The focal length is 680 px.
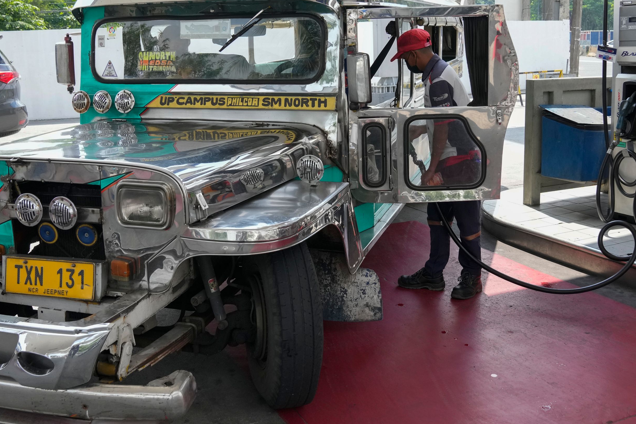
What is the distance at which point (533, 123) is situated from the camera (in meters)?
6.22

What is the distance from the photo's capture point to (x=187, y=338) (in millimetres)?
3029

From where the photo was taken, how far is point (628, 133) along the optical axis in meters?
5.35

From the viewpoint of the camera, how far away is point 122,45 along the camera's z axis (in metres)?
4.21

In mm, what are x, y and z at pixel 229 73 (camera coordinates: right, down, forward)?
(-527, -826, 3983)

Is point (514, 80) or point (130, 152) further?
point (514, 80)

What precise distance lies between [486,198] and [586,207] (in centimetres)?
298

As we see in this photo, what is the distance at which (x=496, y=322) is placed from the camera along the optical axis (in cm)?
428

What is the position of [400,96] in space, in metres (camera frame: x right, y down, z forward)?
(0.74, -1.04, 6.05)

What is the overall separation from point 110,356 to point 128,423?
0.85 feet

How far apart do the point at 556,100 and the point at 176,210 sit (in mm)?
4827

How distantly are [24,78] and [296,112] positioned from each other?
1382 cm

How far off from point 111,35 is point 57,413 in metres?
2.59

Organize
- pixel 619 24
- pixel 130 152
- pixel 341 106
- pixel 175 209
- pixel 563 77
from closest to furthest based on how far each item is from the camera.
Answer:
pixel 175 209 → pixel 130 152 → pixel 341 106 → pixel 619 24 → pixel 563 77

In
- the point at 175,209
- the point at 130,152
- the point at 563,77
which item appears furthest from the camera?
the point at 563,77

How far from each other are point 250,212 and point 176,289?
478mm

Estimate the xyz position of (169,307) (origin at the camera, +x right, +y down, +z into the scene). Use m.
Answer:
(-0.68, 0.43, 3.13)

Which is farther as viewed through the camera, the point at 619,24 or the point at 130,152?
the point at 619,24

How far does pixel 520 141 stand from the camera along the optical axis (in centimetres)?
1107

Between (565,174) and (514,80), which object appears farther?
(565,174)

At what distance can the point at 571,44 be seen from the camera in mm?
19337

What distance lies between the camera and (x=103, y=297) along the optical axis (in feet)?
9.08

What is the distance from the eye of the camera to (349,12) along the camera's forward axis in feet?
12.1
